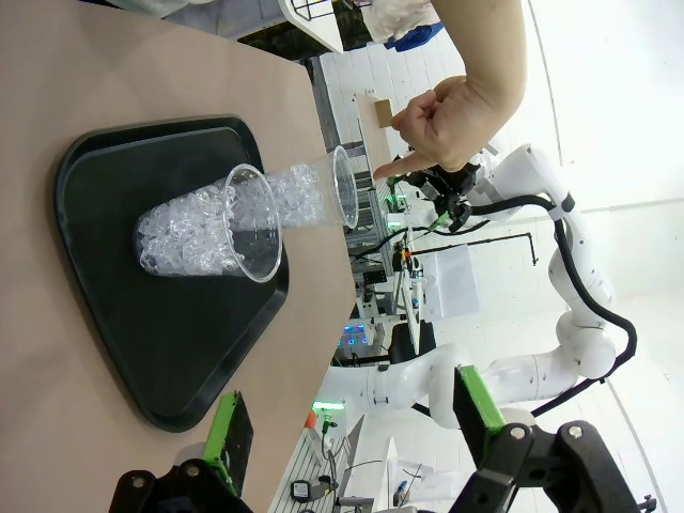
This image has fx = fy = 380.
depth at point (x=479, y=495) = 3.0 in
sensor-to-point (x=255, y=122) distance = 20.9 in
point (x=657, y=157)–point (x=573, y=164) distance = 43.8 in
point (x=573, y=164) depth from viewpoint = 138.3 in
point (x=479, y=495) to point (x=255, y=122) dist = 22.1 in
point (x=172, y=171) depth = 13.6 in
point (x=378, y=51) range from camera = 143.2 in
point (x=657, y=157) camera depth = 124.4 in
